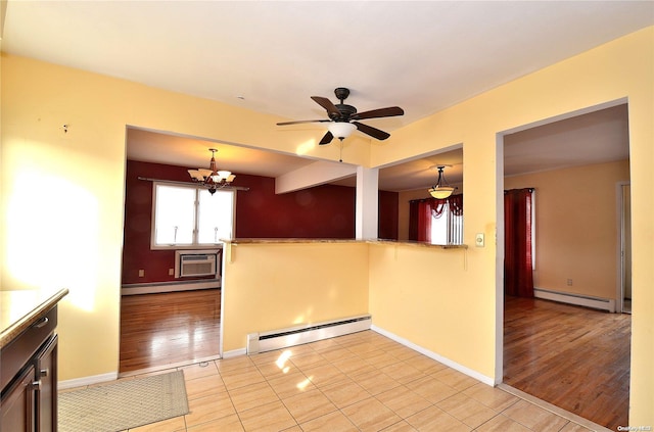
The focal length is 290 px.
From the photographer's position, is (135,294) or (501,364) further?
(135,294)

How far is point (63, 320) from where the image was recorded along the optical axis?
2246 mm

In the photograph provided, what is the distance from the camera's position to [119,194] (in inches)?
95.7

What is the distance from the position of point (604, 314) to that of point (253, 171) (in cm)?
649

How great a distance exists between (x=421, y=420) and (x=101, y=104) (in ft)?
11.1

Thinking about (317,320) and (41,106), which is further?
(317,320)

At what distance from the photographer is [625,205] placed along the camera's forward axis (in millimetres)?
4945

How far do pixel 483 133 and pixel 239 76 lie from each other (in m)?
2.13

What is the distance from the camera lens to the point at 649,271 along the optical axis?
5.49 ft

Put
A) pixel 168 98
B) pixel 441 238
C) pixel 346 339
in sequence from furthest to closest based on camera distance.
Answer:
pixel 441 238 → pixel 346 339 → pixel 168 98

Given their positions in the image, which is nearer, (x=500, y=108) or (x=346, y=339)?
(x=500, y=108)

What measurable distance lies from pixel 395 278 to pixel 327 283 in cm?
81

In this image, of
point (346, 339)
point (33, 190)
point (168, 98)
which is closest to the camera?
point (33, 190)

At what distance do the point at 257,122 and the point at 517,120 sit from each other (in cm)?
238

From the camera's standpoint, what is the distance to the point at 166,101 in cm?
262

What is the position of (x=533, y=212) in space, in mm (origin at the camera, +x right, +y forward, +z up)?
(3966, 5598, 59)

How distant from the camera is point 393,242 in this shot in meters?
3.33

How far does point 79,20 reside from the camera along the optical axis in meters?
1.75

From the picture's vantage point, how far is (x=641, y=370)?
1.69 metres

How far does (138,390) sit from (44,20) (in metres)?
2.56

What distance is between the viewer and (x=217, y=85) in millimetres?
2512

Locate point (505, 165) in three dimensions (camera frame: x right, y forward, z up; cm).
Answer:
(314, 515, 88)

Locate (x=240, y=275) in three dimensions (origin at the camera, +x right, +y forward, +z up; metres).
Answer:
(-0.87, 2.94, -0.60)
